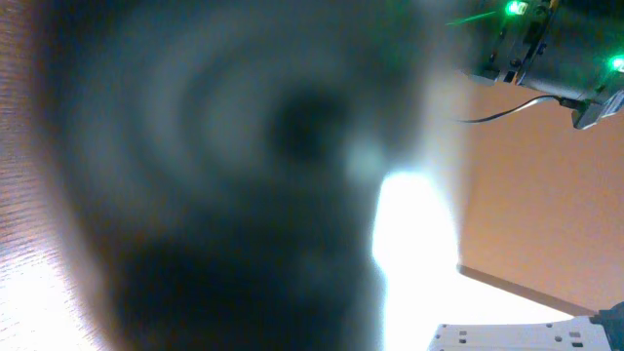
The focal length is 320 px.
<question>What's the z-distance of the surface at (496, 270) from the camera (centimeters)? Answer in JSON.</question>
<answer>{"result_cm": 83.1}</answer>
<question>Give the depth of the surface at (489, 133) relative to the camera. Use centimeters. Answer in JSON.</question>
<answer>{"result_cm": 68.0}</answer>
<question>Please compare the surface at (594, 32) and the surface at (595, 196) and say which is nearer to the camera. Answer in JSON.</question>
<answer>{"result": "surface at (594, 32)"}</answer>
<question>How distant is the surface at (595, 196) from the surface at (594, 32) (centimeters)? Answer in JSON.</question>
<answer>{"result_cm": 65.5}</answer>
<question>Let me know the depth of the surface at (602, 291). Use centimeters. Answer in JSON.</question>
<answer>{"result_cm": 73.1}</answer>
<question>Tell me the distance from the viewpoint to the surface at (502, 199). Use centimeters. Answer in JSON.</question>
<answer>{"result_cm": 73.2}</answer>
<question>Looking at this photo, what's the depth of the surface at (575, 177) (centimeters)? Answer in JSON.</question>
<answer>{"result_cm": 65.2}</answer>
